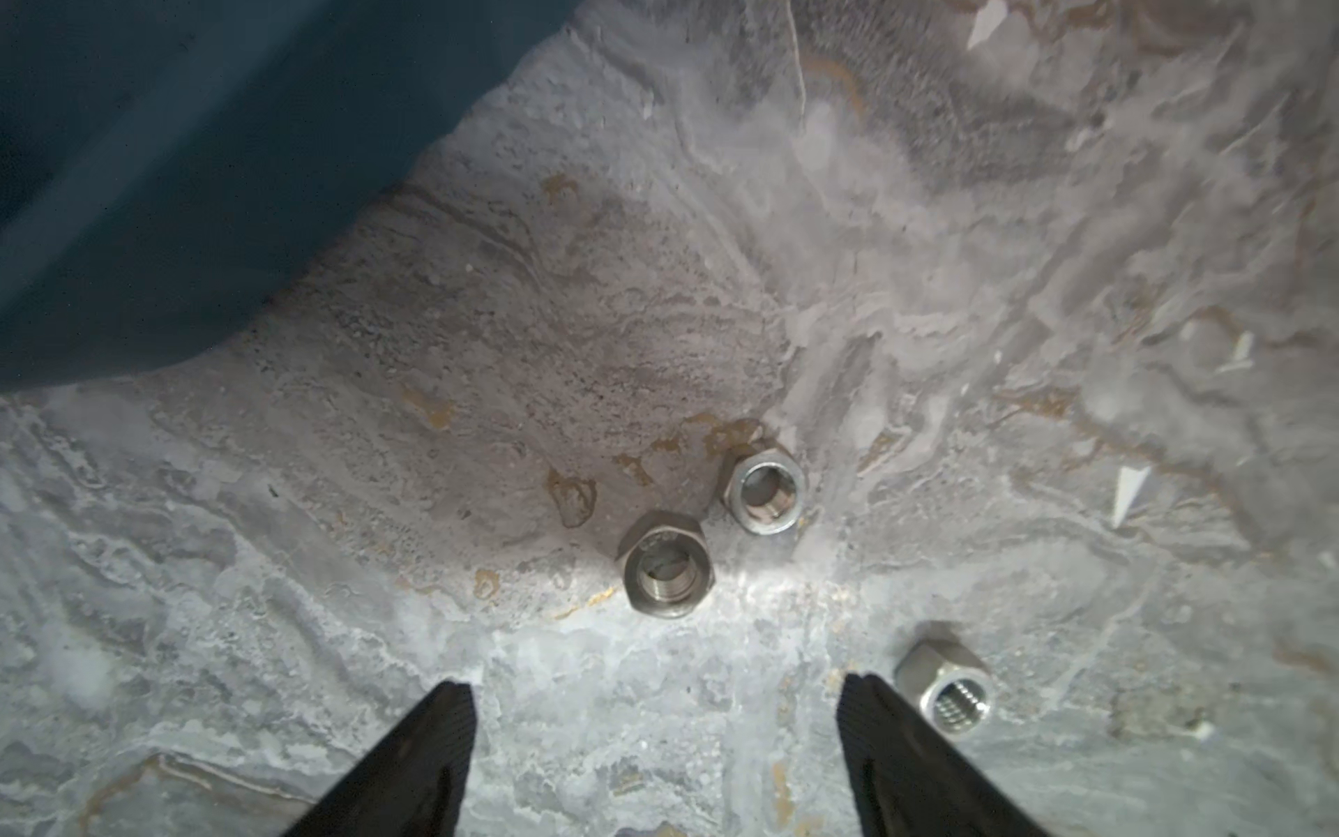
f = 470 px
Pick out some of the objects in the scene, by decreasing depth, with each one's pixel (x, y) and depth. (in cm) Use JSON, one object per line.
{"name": "metal hex nut", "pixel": [950, 687], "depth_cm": 14.4}
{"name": "metal hex nut", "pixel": [664, 560], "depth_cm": 13.0}
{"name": "metal hex nut", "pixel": [764, 488], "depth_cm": 12.8}

